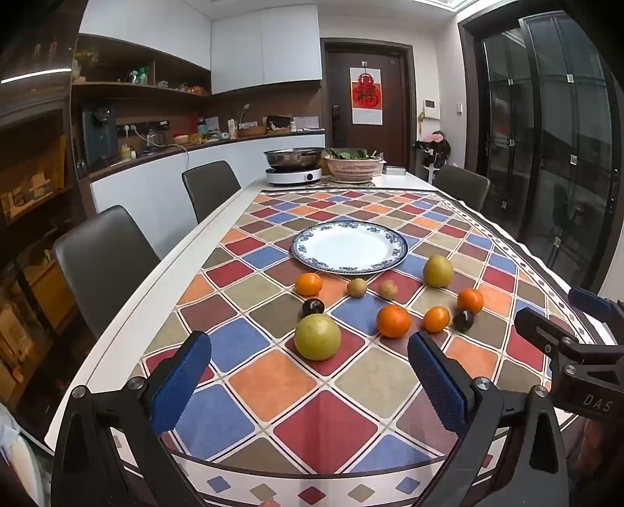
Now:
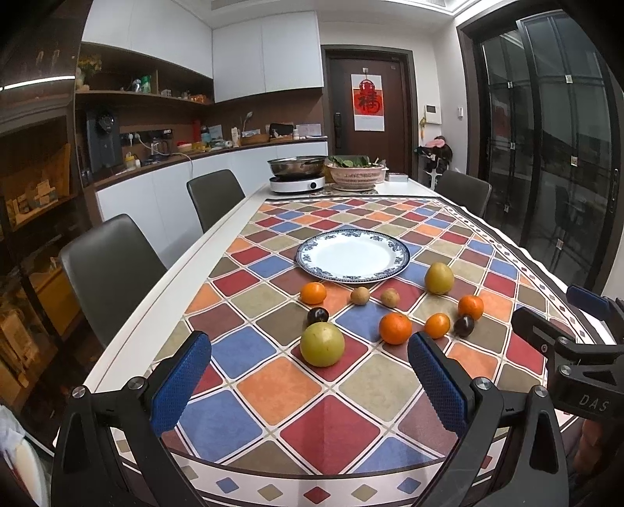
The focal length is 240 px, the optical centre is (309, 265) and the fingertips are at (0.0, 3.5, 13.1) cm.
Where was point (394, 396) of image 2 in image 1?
[392, 391]
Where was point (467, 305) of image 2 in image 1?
[467, 298]
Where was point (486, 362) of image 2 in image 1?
[486, 357]
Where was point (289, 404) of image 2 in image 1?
[282, 399]
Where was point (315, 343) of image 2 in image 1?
[310, 335]
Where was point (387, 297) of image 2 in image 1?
[384, 289]
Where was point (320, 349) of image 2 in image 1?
[315, 342]
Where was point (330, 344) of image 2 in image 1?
[325, 337]
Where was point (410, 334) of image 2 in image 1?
[408, 328]
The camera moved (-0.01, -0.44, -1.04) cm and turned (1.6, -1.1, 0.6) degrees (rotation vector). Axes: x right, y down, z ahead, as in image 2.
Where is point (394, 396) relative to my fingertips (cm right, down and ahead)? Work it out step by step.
Same point in image 1: (392, 391)
Lens distortion: too large to triangulate
Estimated depth: about 20.6 cm
Right of the camera: about 8.6 cm
Down from the camera: about 13.2 cm
Offset = (right, down, depth) - fingertips = (8.6, 13.2, 20.6) - (0.0, 3.5, 13.1) = (8.6, 9.7, 7.5) cm
Between the fingers? no
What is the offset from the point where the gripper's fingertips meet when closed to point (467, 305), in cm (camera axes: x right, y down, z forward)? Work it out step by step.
Same point in image 1: (467, 298)
Lens distortion: too large to triangulate
Estimated depth: about 27.0 cm
Right of the camera: about 21.4 cm
Down from the camera: about 5.4 cm
Offset = (right, down, depth) - fingertips = (21.4, 5.4, 27.0) - (0.0, 3.5, 13.1) = (21.4, 1.9, 13.9) cm
Between the fingers? no
